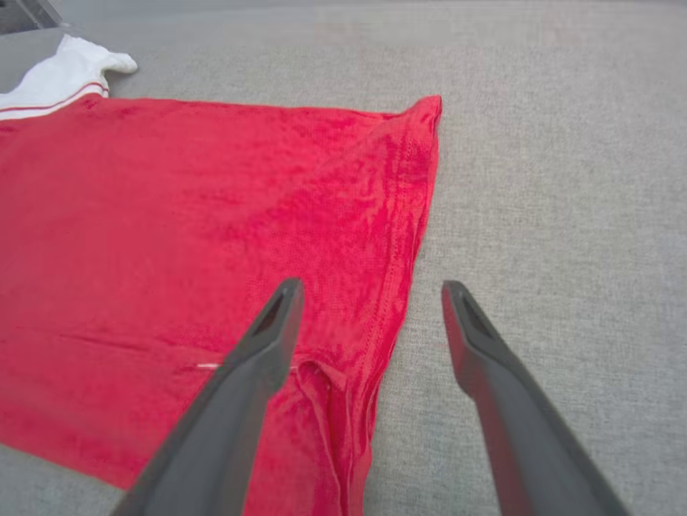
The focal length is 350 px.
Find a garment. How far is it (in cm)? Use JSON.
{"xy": [188, 214], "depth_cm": 22.7}
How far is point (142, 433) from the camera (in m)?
0.179
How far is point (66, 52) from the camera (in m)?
0.337
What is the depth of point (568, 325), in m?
0.172
